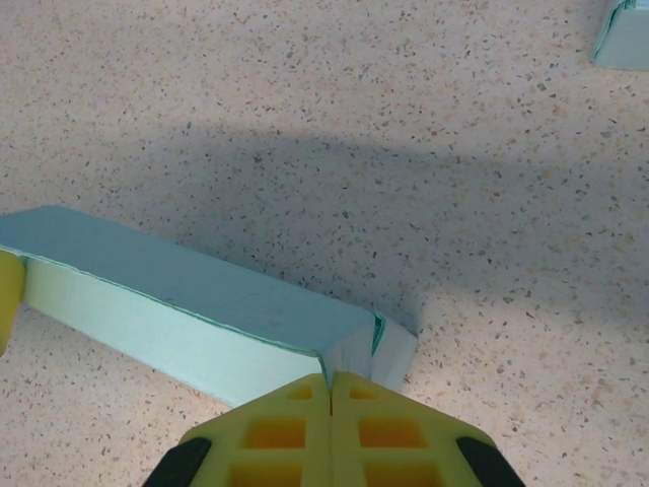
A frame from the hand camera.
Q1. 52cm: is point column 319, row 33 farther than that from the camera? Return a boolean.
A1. false

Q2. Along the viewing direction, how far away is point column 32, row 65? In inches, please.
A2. approximately 13.7in

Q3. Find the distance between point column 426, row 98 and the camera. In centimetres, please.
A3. approximately 22.7cm

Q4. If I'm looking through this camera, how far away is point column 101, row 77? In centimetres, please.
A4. approximately 31.7cm

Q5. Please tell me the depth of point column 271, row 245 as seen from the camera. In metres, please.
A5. approximately 0.244m

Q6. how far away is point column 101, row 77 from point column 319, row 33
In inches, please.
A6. approximately 7.4in

